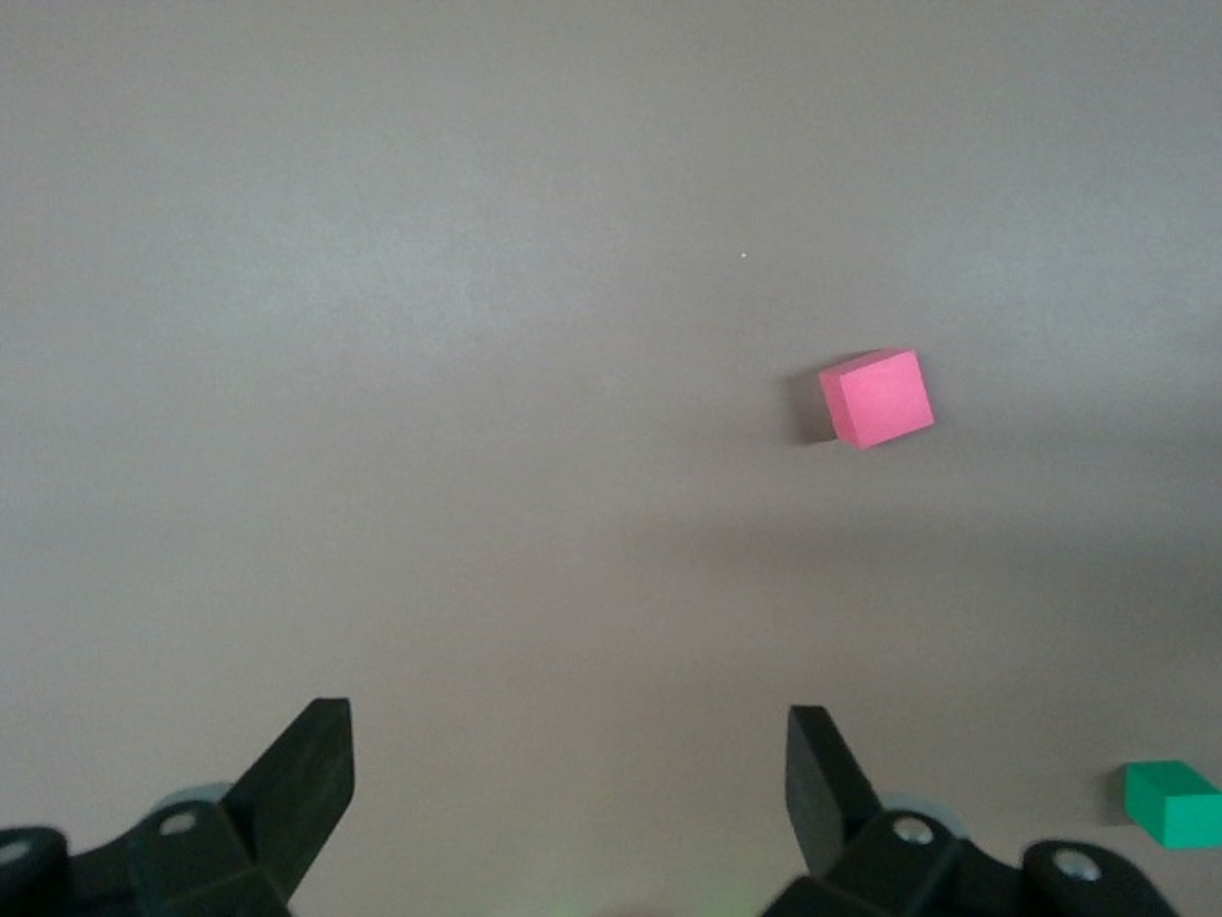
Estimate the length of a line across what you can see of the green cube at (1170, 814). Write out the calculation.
Actual span: about 7.4 cm
Endpoints: (1170, 761), (1170, 849)
Span in pixels = 849 - 761 = 88 px
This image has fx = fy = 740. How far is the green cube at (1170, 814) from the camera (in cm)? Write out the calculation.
Distance = focal length * actual span / span in pixels = 740 * 7.4 / 88 = 62.2 cm
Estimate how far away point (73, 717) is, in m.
0.678
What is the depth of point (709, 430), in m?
0.624
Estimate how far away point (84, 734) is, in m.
0.681
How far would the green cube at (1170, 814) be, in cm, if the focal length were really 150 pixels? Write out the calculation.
Distance = focal length * actual span / span in pixels = 150 * 7.4 / 88 = 12.6 cm
